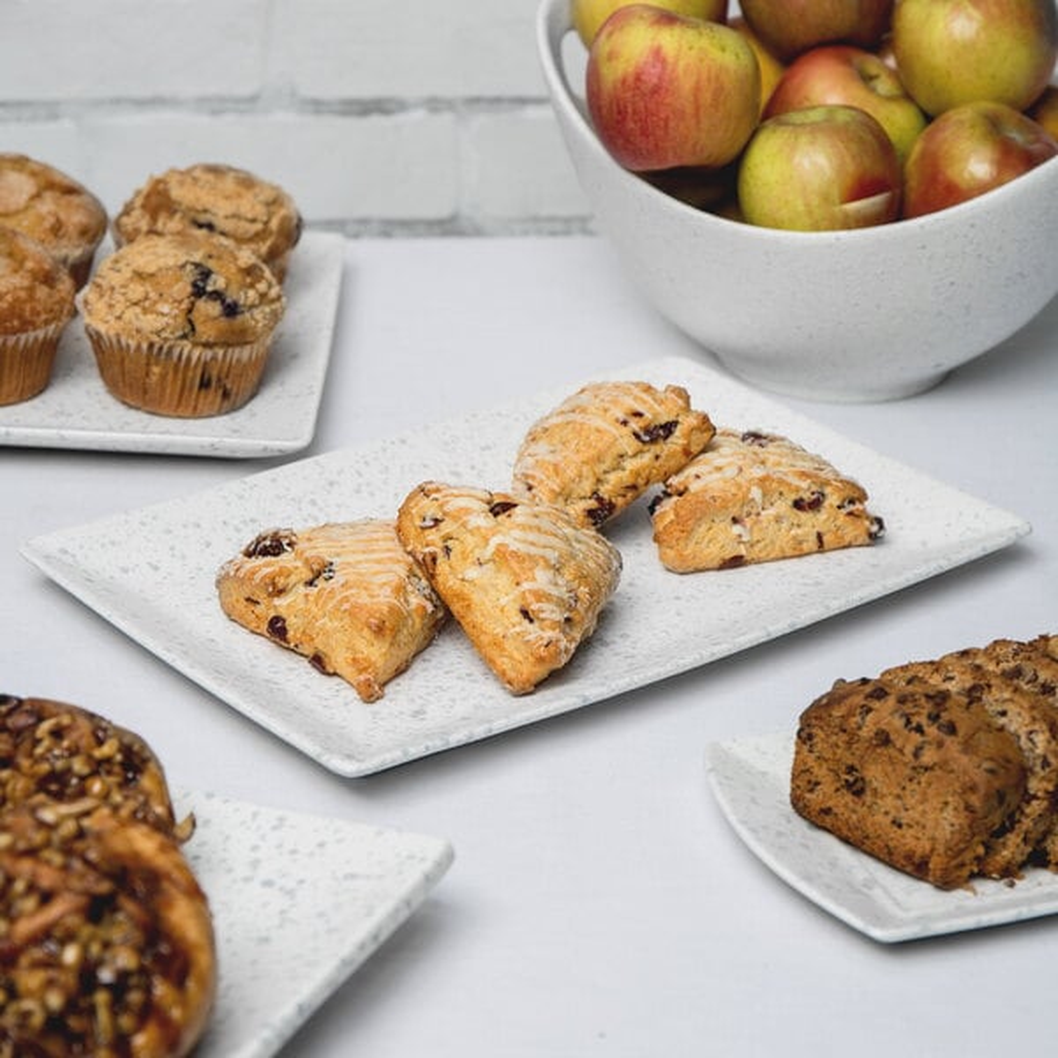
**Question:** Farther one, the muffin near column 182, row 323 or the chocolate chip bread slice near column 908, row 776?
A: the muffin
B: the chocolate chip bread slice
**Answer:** A

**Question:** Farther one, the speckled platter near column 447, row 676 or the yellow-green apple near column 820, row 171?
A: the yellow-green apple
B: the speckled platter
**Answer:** A

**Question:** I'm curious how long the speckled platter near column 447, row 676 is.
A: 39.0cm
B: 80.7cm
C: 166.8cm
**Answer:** A

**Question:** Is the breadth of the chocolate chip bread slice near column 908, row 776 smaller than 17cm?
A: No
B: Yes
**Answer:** B

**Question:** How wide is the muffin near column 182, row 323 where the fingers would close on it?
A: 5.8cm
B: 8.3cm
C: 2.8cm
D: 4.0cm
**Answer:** B

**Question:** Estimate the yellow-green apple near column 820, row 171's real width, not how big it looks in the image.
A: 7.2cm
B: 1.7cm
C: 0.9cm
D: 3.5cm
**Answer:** A

